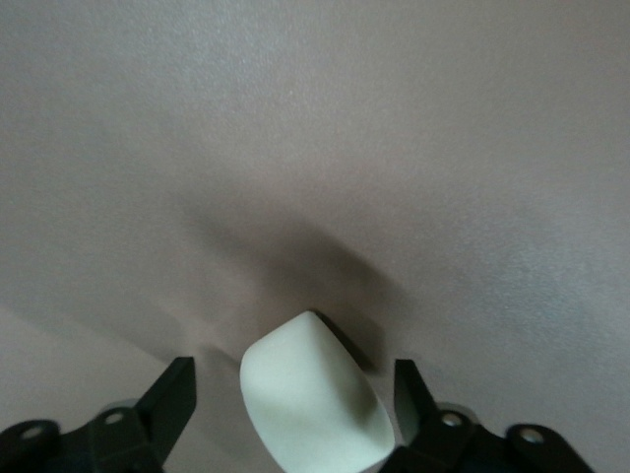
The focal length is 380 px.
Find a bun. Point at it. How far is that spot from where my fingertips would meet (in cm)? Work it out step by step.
Where the fingertips would meet: at (294, 385), depth ≈ 16.4 cm
Bun: at (315, 410), depth ≈ 13.3 cm
Forward = object depth − fingertip depth = 13.3 − 16.4 = -3.1 cm
Right of the fingertips ≈ 0.9 cm
Down from the fingertips ≈ -0.3 cm
Total distance = √(forward² + right² + down²) = √((-3.1)² + 0.9² + (-0.3)²) = 3.2 cm
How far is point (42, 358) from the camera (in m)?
0.167
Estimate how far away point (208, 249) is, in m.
0.153
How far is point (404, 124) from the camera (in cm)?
13.9
